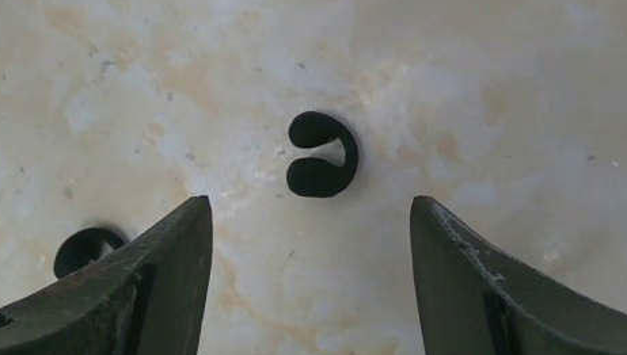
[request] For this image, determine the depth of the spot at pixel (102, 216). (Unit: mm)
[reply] Roughly 219 mm.
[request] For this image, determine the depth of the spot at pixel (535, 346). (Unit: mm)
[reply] Roughly 67 mm.
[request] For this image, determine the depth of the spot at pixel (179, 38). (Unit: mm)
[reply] Roughly 201 mm.
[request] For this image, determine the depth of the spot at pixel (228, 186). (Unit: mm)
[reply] Roughly 204 mm.
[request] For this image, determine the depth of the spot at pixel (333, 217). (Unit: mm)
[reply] Roughly 195 mm.
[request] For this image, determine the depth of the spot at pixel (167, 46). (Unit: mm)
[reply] Roughly 203 mm.
